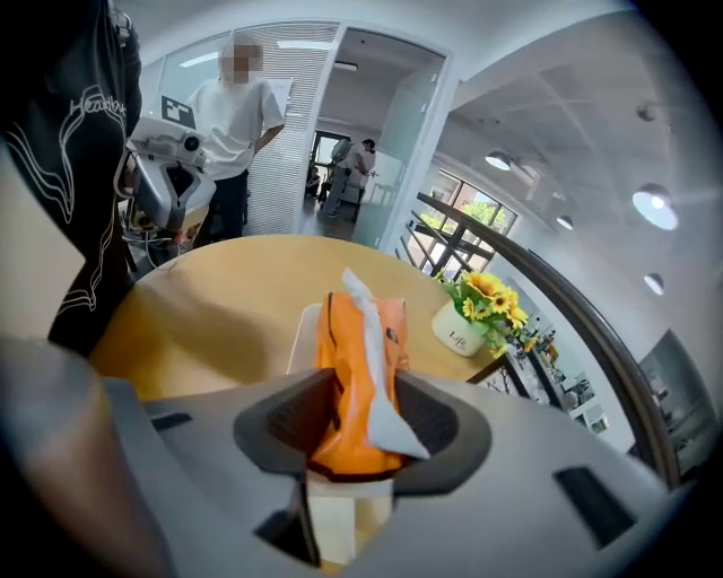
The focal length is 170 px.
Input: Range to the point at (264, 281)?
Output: about 33.4 centimetres
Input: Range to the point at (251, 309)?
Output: about 27.5 centimetres
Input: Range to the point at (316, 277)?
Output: about 39.8 centimetres
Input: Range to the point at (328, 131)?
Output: about 246.3 centimetres
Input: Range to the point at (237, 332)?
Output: about 23.6 centimetres
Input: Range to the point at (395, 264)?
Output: about 56.8 centimetres
